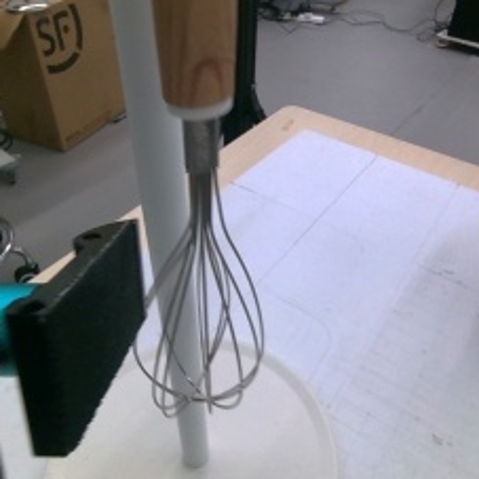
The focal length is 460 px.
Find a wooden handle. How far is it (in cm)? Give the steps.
Position in the image: (190, 36)
Edges: (157, 46), (235, 46)
Span in pixels = 235 − 157 = 78 px
Actual span ≈ 2.0 cm
Depth = focal length × actual span / span in pixels = 460 × 2.0 / 78 = 11.8 cm
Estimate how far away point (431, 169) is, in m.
0.701
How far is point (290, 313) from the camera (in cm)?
45.4
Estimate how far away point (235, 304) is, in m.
0.458
